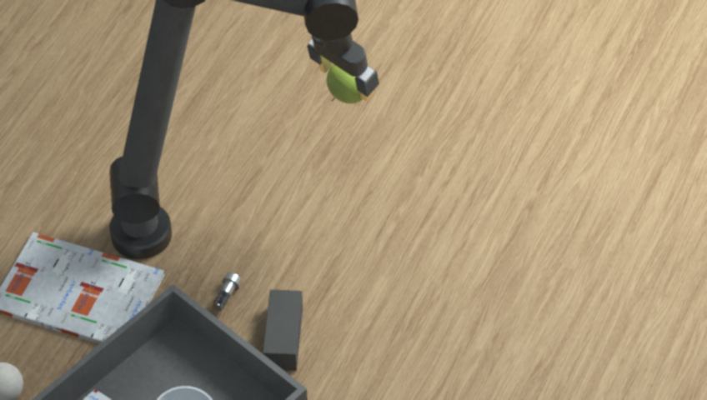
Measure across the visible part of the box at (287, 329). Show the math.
Real size ≈ 5.5 cm
Endpoints: (266, 328), (300, 331)
Size in pixels = √((300 − 266)² + (331 − 328)²) = 34 px
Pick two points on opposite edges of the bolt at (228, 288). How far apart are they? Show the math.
Real size ≈ 6.9 cm
Endpoints: (218, 310), (235, 274)
Size in pixels = √((235 − 218)² + (310 − 274)²) = 40 px
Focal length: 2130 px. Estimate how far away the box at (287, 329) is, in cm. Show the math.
Depth = focal length × real size / size in pixels = 2130 × 5.5 / 34 = 344.6 cm
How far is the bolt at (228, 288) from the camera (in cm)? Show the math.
Depth = focal length × real size / size in pixels = 2130 × 6.9 / 40 = 367.4 cm
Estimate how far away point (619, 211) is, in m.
3.606
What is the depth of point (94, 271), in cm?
353.0
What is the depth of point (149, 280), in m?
3.516
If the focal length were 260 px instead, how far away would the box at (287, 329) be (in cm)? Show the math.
Depth = focal length × real size / size in pixels = 260 × 5.5 / 34 = 42.1 cm
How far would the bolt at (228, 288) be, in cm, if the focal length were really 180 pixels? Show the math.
Depth = focal length × real size / size in pixels = 180 × 6.9 / 40 = 31.1 cm
